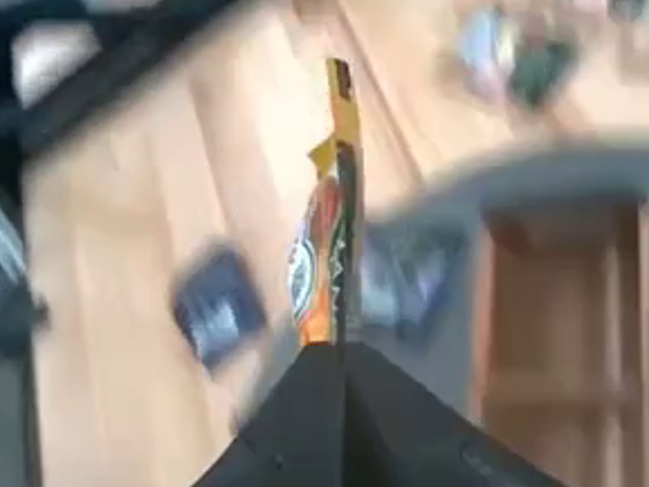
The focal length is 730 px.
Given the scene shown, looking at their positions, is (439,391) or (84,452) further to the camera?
(84,452)

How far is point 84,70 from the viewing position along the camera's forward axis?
658mm

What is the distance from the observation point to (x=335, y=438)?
0.074 m

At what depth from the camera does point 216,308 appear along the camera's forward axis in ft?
1.527

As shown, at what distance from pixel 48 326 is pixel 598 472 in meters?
0.418

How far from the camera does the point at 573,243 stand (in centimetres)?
35.4

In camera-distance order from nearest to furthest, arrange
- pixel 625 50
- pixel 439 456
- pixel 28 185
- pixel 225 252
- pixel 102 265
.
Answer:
pixel 439 456 < pixel 625 50 < pixel 225 252 < pixel 102 265 < pixel 28 185

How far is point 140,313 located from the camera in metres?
0.518

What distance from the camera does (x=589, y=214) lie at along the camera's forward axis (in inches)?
13.22

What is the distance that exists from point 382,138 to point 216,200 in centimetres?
13.3

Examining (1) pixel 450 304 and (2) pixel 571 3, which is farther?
(2) pixel 571 3

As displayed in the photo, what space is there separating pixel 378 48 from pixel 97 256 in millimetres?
268

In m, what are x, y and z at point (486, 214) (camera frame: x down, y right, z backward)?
(-0.014, 0.076, -0.354)

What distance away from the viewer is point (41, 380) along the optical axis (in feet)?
1.785

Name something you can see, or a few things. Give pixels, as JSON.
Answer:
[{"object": "yellow-orange sachet", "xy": [324, 230]}]

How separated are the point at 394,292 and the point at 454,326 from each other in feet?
0.123

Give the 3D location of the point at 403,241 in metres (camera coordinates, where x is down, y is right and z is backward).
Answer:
(-0.001, 0.044, -0.423)

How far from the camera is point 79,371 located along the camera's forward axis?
0.526 metres
